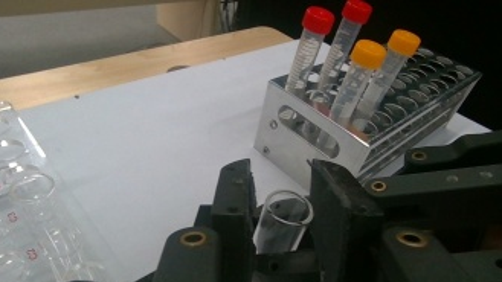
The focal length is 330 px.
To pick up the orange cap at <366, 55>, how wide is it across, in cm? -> 2.0
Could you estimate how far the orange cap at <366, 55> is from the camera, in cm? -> 21.5
